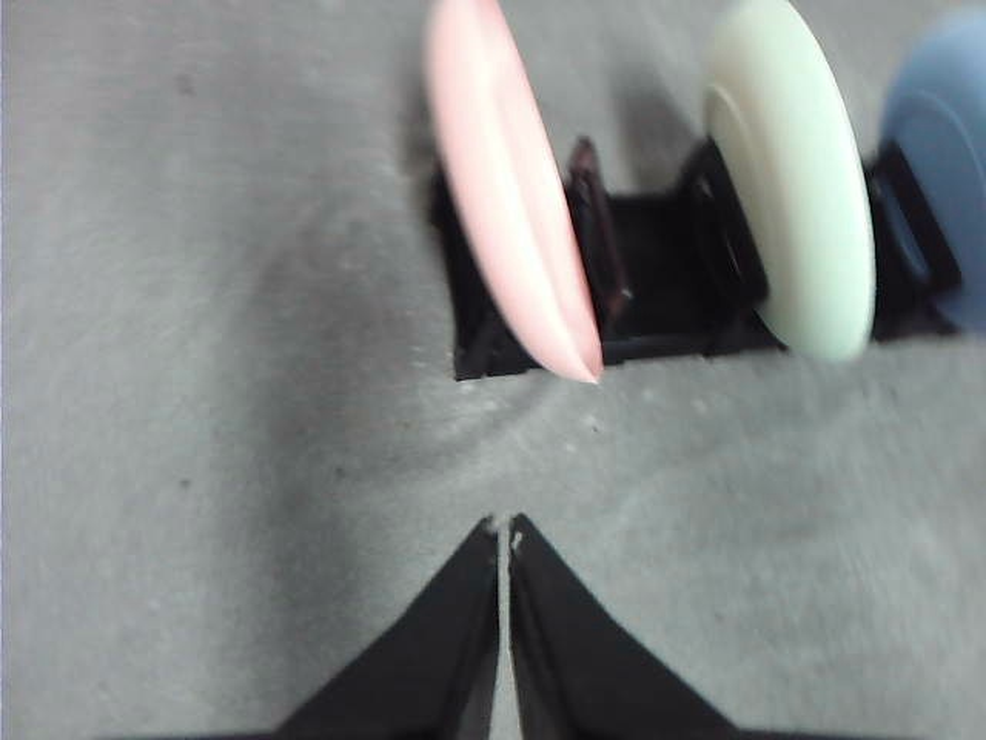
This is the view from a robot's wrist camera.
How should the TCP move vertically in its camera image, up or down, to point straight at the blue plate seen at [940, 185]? up
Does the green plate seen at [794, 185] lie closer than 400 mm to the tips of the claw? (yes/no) yes
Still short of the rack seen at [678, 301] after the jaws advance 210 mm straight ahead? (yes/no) yes
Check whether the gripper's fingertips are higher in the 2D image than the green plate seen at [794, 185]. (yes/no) no
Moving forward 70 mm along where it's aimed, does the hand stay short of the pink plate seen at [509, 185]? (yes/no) yes
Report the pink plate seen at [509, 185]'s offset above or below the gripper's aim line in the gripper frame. 44 mm up
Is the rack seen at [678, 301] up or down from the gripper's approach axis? down
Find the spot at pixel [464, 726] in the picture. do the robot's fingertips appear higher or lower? higher
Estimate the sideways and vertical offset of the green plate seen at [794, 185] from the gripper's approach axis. 124 mm to the right, 40 mm up
